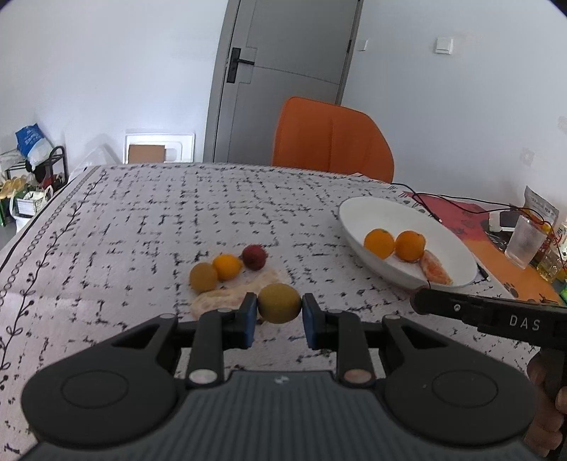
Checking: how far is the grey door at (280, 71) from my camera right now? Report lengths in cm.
Close to 142.9 cm.
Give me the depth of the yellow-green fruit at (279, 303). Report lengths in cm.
Roughly 13.5 cm.
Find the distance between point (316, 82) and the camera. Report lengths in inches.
Around 60.3 in.
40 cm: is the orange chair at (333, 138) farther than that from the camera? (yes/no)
Yes
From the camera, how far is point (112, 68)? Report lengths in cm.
It's roughly 110.6 cm from the lens.
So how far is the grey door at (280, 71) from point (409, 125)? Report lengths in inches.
About 34.3 in, straight-line.
